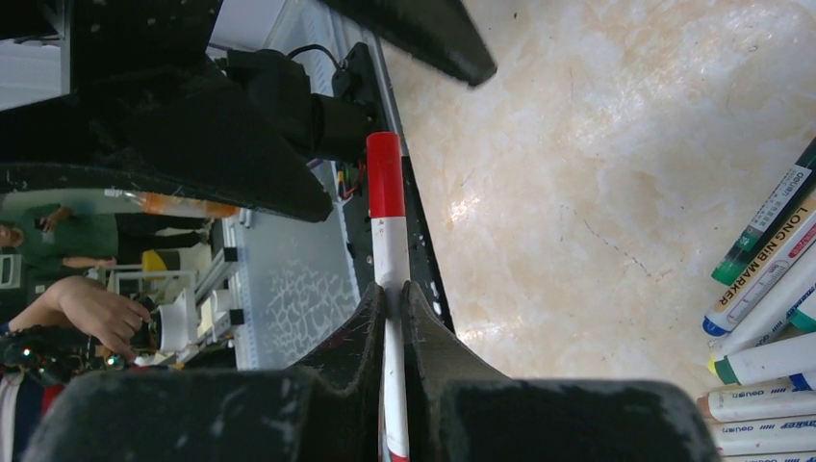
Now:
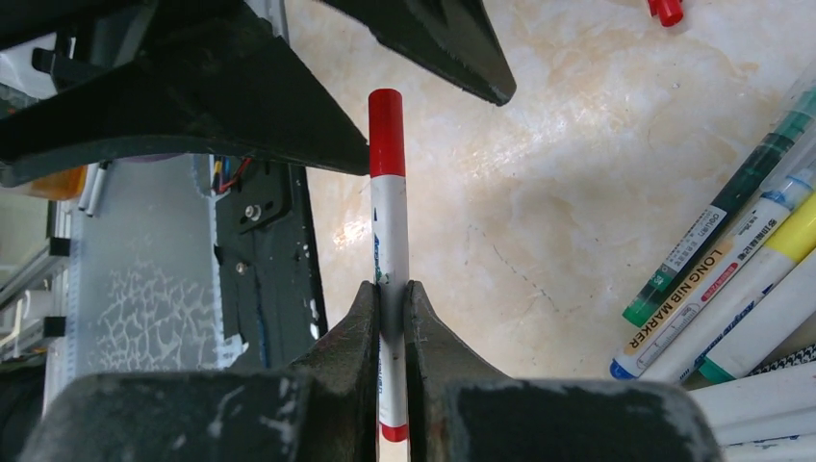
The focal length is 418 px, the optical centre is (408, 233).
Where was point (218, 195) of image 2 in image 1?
[344, 201]
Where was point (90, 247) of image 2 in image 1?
[252, 253]
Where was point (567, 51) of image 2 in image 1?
[638, 30]
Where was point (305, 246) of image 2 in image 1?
[421, 237]
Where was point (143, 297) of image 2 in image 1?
[297, 290]
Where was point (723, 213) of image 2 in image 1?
[807, 171]
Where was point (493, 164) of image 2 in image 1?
[577, 147]
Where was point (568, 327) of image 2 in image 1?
[661, 290]
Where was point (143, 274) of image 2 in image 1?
[295, 271]
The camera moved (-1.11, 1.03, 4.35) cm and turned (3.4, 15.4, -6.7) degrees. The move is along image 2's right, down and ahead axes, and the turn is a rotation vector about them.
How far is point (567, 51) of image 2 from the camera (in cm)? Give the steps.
In image 1: (638, 30)
Lens distortion: small
Without the rotation = (638, 30) rotated by (-3.4, -15.4, 6.7) degrees = (522, 97)
Disparity in y = 97 - 51 = 46 px
Pixels from centre = 97 - 233 = -136 px
Depth = (focal length * move down - pixels from centre * move ahead) / disparity = (418 * 1.03 - (-136) * 4.35) / 46 = (430.54 - (-591.6)) / 46 = 1022.14 / 46 = 22.2 cm
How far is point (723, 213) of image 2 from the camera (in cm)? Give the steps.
In image 1: (807, 171)
Lens distortion: small
Without the rotation = (807, 171) rotated by (-3.4, -15.4, 6.7) degrees = (634, 238)
Disparity in x = 634 - 723 = -89 px
Pixels from centre = 634 - 408 = 226 px
Depth = (focal length * move right - pixels from centre * move ahead) / disparity = (418 * (-1.11) - 226 * 4.35) / (-89) = (-463.98 - 983.1) / (-89) = -1447.08 / (-89) = 16.3 cm
